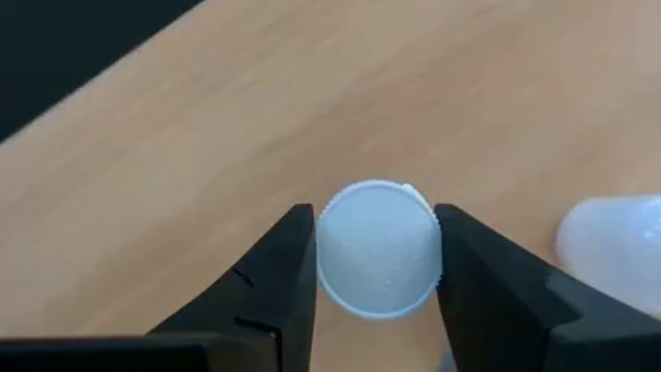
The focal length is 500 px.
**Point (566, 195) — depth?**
From the viewpoint of this photo, point (566, 195) is 17.1 centimeters away.

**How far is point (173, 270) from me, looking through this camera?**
In camera coordinates, point (173, 270) has a depth of 16.7 centimeters.

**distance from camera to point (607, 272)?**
The estimated depth of point (607, 272) from the camera is 15.3 centimeters.

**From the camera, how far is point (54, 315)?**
The camera's distance to point (54, 315) comes out to 16.5 centimeters.

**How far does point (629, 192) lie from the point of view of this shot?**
Point (629, 192) sits 17.2 centimeters from the camera.

